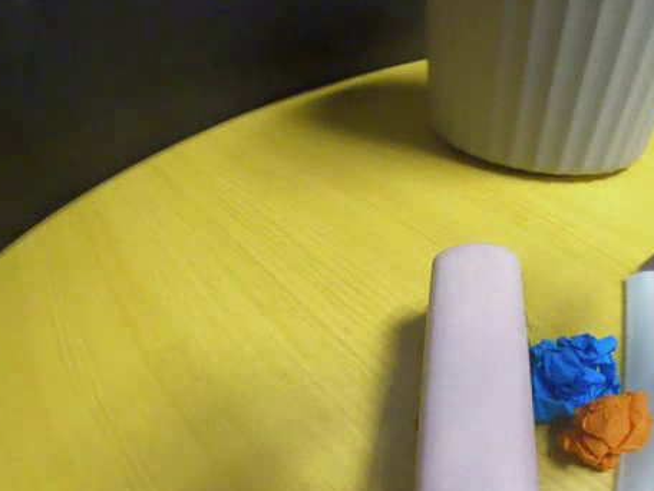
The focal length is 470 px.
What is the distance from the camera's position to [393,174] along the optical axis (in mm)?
298

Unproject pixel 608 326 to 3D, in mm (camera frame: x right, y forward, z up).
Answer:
(132, 183, -39)

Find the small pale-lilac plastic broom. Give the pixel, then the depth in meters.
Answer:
(476,437), 0.110 meters

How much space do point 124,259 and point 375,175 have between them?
0.170m

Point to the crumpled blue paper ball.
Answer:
[574, 373]

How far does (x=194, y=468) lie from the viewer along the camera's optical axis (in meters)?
0.168

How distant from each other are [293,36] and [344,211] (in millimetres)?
237

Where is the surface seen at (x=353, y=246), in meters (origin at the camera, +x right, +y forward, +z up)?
(0.014, 0.248, 0.000)

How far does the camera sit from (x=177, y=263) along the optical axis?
261 millimetres

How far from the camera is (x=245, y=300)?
0.753 feet

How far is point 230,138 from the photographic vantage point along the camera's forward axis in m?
0.379

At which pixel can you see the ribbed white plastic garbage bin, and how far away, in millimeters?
(561,19), 193 millimeters

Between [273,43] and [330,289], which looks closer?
[330,289]

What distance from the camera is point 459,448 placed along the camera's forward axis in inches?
4.28

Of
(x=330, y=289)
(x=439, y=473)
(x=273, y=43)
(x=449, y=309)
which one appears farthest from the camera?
(x=273, y=43)

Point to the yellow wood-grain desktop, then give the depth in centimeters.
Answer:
(138, 408), 19.5 centimeters

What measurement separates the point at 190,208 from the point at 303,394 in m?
0.174

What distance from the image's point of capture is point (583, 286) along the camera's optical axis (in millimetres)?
204

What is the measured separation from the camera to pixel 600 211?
0.248 metres

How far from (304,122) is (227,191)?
0.112 m

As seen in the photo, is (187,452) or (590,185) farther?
(590,185)
